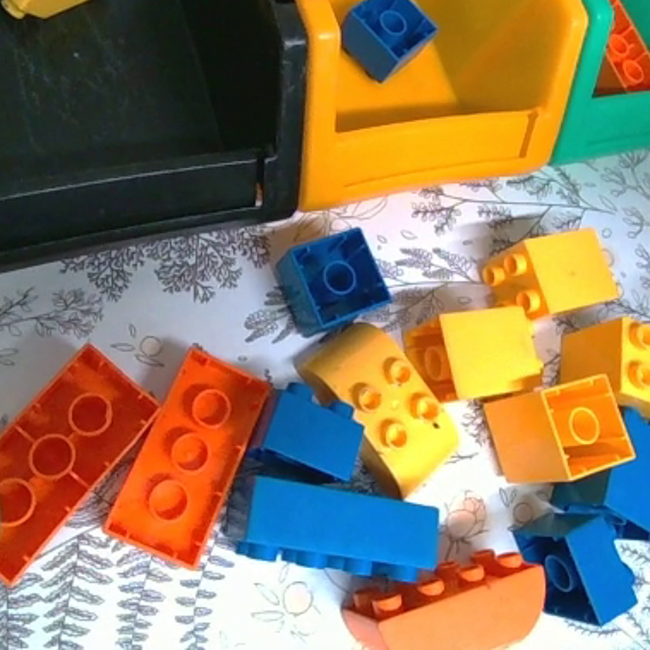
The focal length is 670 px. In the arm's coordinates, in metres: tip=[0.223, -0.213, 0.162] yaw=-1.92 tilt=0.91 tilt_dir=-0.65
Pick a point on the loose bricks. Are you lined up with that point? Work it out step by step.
Loose bricks: pixel (333, 522)
Going straight down, the gripper lands at: (171, 506)
Gap right in the picture ≈ 0.047 m
Gap up in the picture ≈ -0.005 m
Picture right, in the arm's axes = (cos(yaw), sin(yaw)) = (cos(-1.92), sin(-1.92)) = (-0.342, -0.940)
Picture up, in the arm's axes = (-sin(yaw), cos(yaw)) = (0.940, -0.342)
Move = gap right · picture right + gap up · picture up = 0.047 · (-0.342, -0.940) + (-0.005) · (0.940, -0.342) = (-0.021, -0.042) m
New position = tip + move = (0.223, -0.213) + (-0.021, -0.042) = (0.202, -0.255) m
Length of the move = √((-0.021)² + (-0.042)²) = 0.047 m
Lined up (within 0.02 m)? 0.047 ≥ 0.02, so no
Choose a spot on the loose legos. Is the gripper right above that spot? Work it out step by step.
Loose legos: pixel (479, 391)
Going straight down, the gripper lands at: (171, 506)
Gap right in the picture ≈ 0.103 m
Gap up in the picture ≈ 0.038 m
Picture right, in the arm's axes = (cos(yaw), sin(yaw)) = (cos(-1.92), sin(-1.92)) = (-0.342, -0.940)
Picture up, in the arm's axes = (-sin(yaw), cos(yaw)) = (0.940, -0.342)
Move = gap right · picture right + gap up · picture up = 0.103 · (-0.342, -0.940) + 0.038 · (0.940, -0.342) = (0.000, -0.110) m
New position = tip + move = (0.223, -0.213) + (0.000, -0.110) = (0.223, -0.323) m
Length of the move = √(0.000² + (-0.110)²) = 0.110 m
Lined up (within 0.02 m)? 0.110 ≥ 0.02, so no
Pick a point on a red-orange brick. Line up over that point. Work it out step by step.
Red-orange brick: pixel (625, 54)
Going straight down, the gripper lands at: (171, 506)
Gap right in the picture ≈ 0.215 m
Gap up in the picture ≈ 0.218 m
Picture right, in the arm's axes = (cos(yaw), sin(yaw)) = (cos(-1.92), sin(-1.92)) = (-0.342, -0.940)
Picture up, in the arm's axes = (-sin(yaw), cos(yaw)) = (0.940, -0.342)
Move = gap right · picture right + gap up · picture up = 0.215 · (-0.342, -0.940) + 0.218 · (0.940, -0.342) = (0.131, -0.277) m
New position = tip + move = (0.223, -0.213) + (0.131, -0.277) = (0.354, -0.490) m
Length of the move = √(0.131² + (-0.277)²) = 0.306 m
Lined up before the move (within 0.02 m)? 0.306 ≥ 0.02, so no
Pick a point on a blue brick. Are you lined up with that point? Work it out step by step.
Blue brick: pixel (386, 30)
Going straight down, the gripper lands at: (171, 506)
Gap right in the picture ≈ 0.075 m
Gap up in the picture ≈ 0.193 m
Picture right, in the arm's axes = (cos(yaw), sin(yaw)) = (cos(-1.92), sin(-1.92)) = (-0.342, -0.940)
Picture up, in the arm's axes = (-sin(yaw), cos(yaw)) = (0.940, -0.342)
Move = gap right · picture right + gap up · picture up = 0.075 · (-0.342, -0.940) + 0.193 · (0.940, -0.342) = (0.156, -0.137) m
New position = tip + move = (0.223, -0.213) + (0.156, -0.137) = (0.379, -0.350) m
Length of the move = √(0.156² + (-0.137)²) = 0.208 m
Lined up (within 0.02 m)? 0.208 ≥ 0.02, so no
